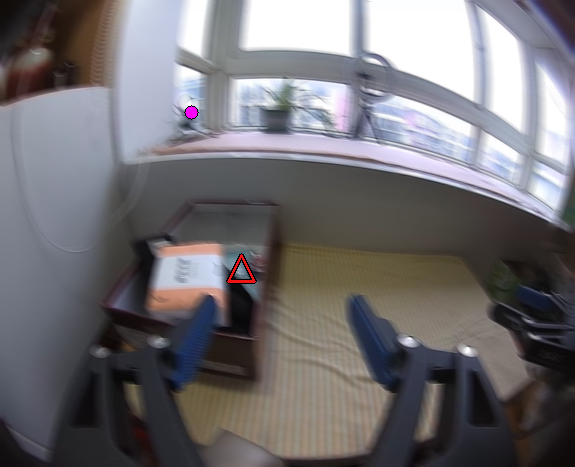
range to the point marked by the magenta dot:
68 cm
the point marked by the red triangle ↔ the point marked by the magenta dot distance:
67 cm
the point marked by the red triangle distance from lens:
36 cm
